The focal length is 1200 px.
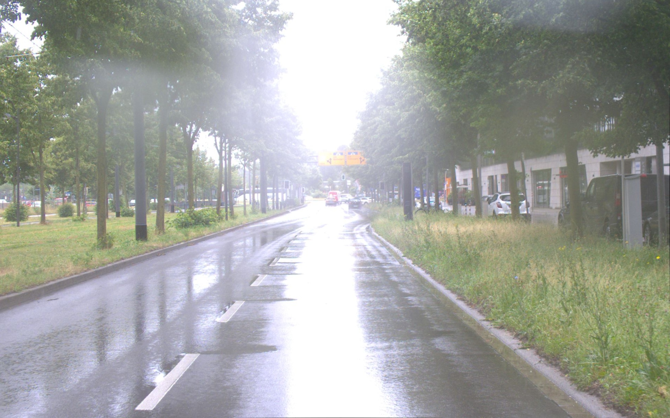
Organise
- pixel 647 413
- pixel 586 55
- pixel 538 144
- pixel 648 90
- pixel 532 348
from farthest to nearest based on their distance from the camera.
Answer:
pixel 538 144 → pixel 648 90 → pixel 586 55 → pixel 532 348 → pixel 647 413

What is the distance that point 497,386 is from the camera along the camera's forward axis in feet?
30.4

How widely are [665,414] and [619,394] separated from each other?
2.98 feet

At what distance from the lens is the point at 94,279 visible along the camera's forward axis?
20807 millimetres

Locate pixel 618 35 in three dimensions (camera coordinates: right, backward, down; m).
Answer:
(4.29, -17.92, -2.53)

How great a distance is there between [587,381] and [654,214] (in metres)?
18.2

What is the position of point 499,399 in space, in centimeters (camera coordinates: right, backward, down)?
(123, -882, 143)

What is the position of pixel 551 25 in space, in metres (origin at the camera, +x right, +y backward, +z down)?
(3.53, -19.32, -2.88)

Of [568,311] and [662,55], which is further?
[662,55]

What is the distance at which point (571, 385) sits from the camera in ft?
30.7

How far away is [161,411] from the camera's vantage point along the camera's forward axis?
8.43m

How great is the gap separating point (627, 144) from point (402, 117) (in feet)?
114

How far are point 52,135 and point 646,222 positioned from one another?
1878 inches

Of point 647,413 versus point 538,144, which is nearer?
point 647,413

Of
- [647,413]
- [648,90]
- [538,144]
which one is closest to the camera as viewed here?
[647,413]

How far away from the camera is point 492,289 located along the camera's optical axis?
53.2 ft

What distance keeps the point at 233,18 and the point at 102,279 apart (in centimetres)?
1162

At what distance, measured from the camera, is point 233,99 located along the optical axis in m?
48.2

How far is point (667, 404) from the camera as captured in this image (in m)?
7.59

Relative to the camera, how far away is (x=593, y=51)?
17.8m

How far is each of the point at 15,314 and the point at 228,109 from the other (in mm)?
33199

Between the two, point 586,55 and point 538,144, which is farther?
point 538,144

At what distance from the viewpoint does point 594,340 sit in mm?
10431
